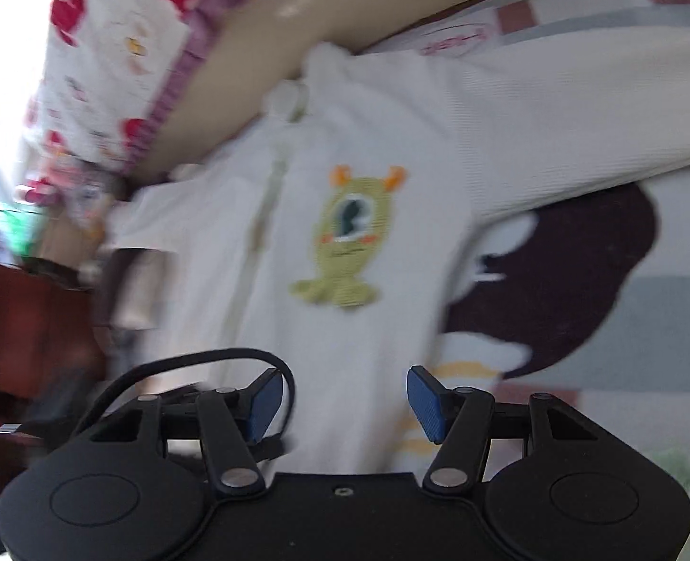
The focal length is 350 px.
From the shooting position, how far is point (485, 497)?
4.8 centimetres

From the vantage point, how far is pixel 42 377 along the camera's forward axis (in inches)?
27.16

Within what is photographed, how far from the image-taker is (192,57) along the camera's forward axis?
0.493 meters

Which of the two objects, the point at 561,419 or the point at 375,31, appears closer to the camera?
the point at 561,419

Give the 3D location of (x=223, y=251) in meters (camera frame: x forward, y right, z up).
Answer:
(0.438, -0.156, 0.038)

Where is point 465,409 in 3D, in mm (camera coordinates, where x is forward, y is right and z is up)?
(82, 31, -32)

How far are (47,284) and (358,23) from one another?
966 mm

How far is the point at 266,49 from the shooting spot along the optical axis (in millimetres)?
469

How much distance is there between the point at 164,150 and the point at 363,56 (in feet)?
2.067

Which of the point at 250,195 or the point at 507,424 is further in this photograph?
the point at 250,195

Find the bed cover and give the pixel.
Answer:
[657,307]

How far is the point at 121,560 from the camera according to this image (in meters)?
0.030

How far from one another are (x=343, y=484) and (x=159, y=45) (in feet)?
2.280

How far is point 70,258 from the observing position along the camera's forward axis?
82.9 cm

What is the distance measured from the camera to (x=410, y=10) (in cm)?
35.6

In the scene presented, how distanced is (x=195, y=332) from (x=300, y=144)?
0.887 ft

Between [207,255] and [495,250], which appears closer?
[495,250]

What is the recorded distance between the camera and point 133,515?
0.039 m

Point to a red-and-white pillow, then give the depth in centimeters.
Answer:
[110, 60], 49.8 centimeters
